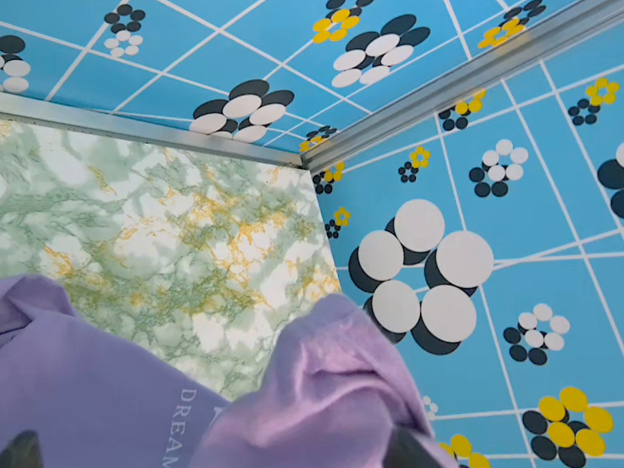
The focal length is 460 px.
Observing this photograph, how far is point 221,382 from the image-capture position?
527mm

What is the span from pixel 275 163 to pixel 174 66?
1.002 ft

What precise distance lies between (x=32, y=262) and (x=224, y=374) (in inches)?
9.90

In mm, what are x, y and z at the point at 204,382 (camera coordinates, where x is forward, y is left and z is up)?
(507, 120, -152)

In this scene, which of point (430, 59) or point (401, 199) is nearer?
point (430, 59)

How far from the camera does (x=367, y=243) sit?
828mm

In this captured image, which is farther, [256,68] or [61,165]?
[256,68]

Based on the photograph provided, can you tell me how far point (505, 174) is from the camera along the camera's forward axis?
0.72 m

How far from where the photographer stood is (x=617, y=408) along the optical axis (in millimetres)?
664

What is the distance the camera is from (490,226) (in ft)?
2.40

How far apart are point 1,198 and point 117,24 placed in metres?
0.19

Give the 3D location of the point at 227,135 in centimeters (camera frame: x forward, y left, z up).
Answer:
(68.1, 13.0, 14.1)

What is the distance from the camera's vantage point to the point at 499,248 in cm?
72.6

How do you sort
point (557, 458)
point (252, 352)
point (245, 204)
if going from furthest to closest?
point (557, 458), point (245, 204), point (252, 352)

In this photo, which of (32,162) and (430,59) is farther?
(430,59)

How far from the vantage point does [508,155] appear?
718mm

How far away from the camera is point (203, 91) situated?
0.55 m

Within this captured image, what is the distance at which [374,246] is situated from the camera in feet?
2.69

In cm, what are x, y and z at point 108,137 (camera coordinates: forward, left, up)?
(48.5, 23.3, 10.4)

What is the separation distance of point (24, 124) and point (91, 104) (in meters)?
0.10

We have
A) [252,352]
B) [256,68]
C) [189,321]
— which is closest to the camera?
[189,321]

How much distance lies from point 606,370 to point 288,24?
1.806 feet

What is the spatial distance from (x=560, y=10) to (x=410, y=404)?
636mm
